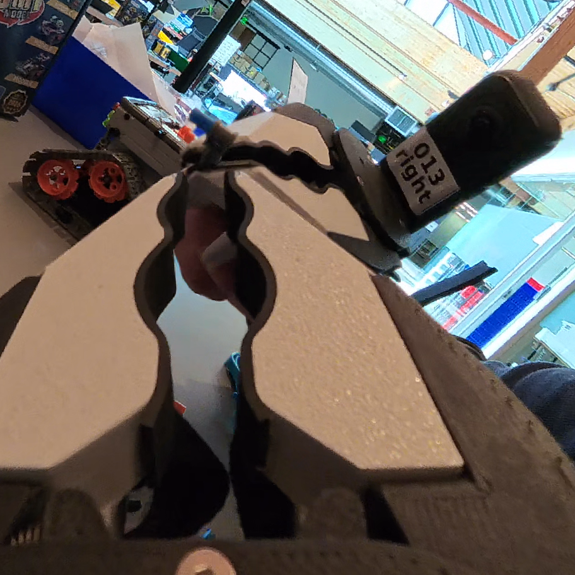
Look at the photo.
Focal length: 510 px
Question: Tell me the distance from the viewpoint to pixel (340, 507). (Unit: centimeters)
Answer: Approx. 6.4 cm.

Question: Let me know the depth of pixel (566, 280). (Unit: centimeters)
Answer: Approx. 443.1 cm.

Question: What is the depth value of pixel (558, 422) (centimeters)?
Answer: Approx. 37.4 cm.

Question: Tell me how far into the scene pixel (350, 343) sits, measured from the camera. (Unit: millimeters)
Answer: Approx. 85 mm.

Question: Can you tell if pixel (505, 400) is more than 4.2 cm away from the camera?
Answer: Yes.

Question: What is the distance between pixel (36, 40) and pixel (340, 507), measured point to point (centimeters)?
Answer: Approx. 53.3 cm.

